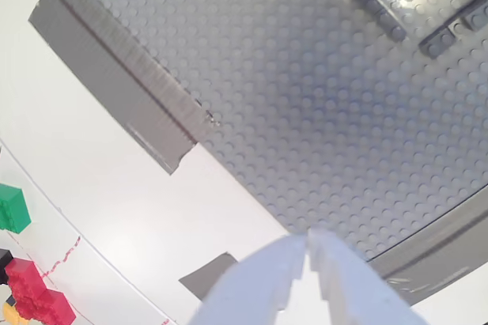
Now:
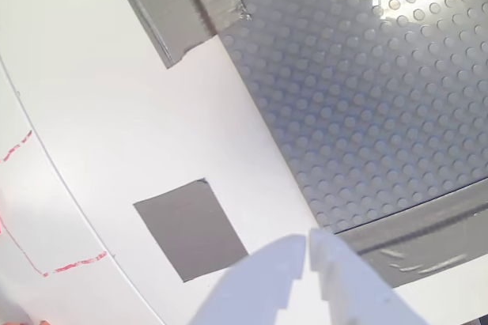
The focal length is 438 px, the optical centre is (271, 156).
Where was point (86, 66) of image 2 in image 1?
[107, 182]
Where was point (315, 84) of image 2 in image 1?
[287, 165]
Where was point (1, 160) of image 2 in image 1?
[61, 261]
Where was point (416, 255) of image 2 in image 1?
[417, 277]
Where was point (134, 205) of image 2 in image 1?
[180, 280]
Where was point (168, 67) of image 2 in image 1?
[170, 174]
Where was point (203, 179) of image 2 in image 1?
[226, 253]
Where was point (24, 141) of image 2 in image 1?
[76, 244]
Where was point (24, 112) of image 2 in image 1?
[69, 223]
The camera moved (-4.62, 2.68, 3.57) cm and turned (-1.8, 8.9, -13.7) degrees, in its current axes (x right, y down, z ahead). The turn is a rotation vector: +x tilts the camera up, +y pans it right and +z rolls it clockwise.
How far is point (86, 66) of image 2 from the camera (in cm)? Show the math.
In image 1: (107, 182)
Lens distortion: too large to triangulate
Depth ≈ 20.8 cm
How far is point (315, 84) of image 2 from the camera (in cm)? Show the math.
In image 1: (287, 165)
Lens distortion: small
Without the rotation = (287, 165) rotated by (1.8, -8.9, 13.7) degrees = (218, 147)
Disparity in x = 218 − 315 = -97 px
Pixels from centre = 218 − 271 = -53 px
Depth = (focal length × move right − pixels from centre × move ahead) ÷ disparity = (438 × (-4.62) − (-53) × 3.57) ÷ (-97) = (-2023.56 − (-189.21)) ÷ (-97) = -1834.35 ÷ (-97) = 18.9 cm
